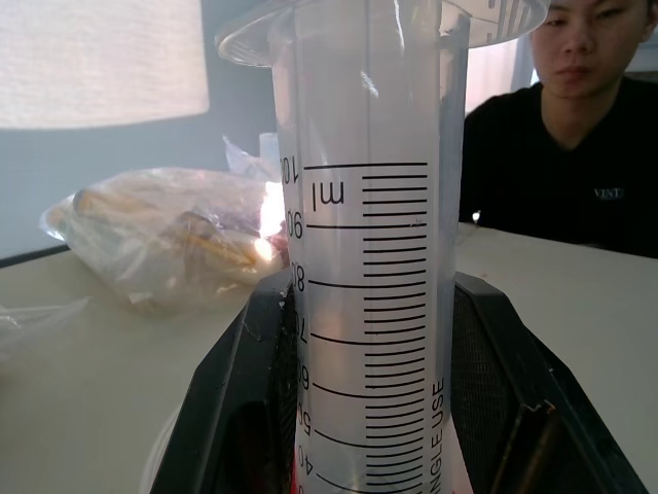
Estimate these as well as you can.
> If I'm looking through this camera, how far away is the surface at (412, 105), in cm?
Approximately 6.9 centimetres
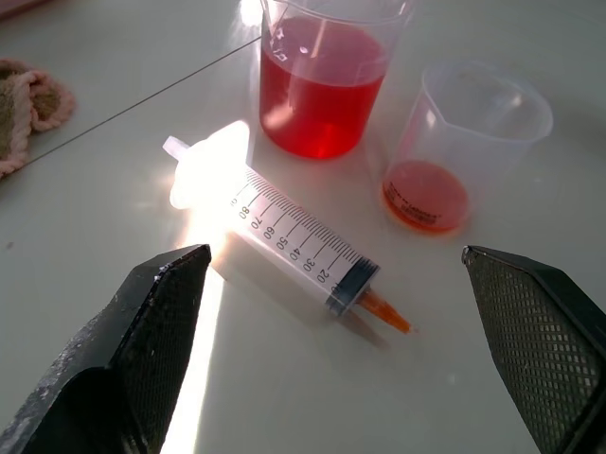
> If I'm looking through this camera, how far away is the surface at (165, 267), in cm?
Approximately 7.7 centimetres
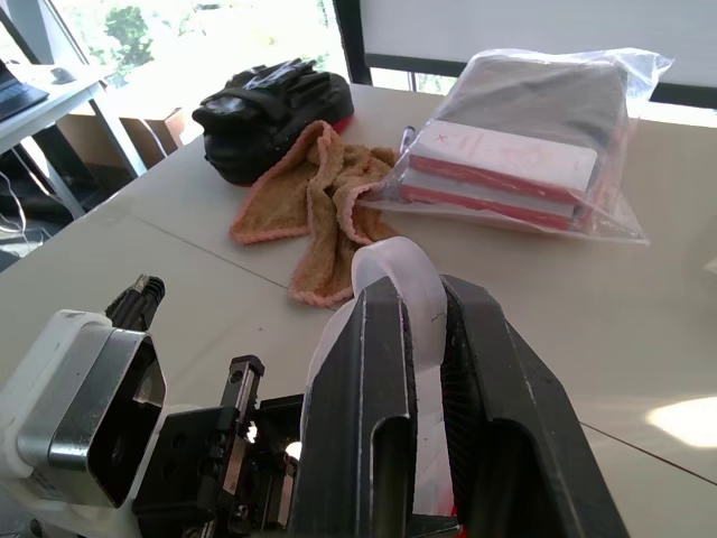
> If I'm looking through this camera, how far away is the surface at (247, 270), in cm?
Approximately 45.5 centimetres
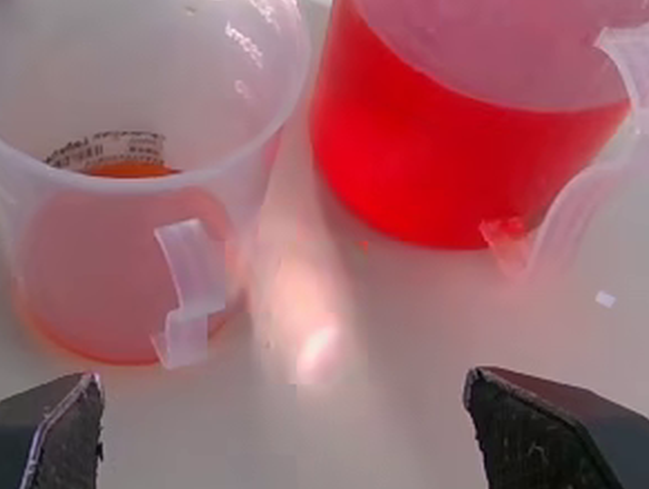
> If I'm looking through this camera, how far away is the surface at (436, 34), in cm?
Approximately 21.7 centimetres
